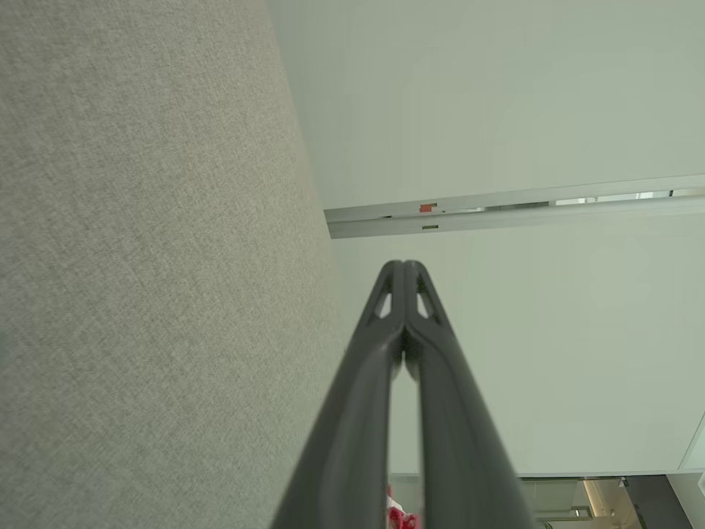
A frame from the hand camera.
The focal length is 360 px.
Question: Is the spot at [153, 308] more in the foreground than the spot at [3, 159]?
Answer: No.

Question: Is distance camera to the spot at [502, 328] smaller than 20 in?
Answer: No.

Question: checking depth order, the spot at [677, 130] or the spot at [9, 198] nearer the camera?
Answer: The spot at [9, 198], by the look of it.

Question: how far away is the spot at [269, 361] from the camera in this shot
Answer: 11.3 in or so.

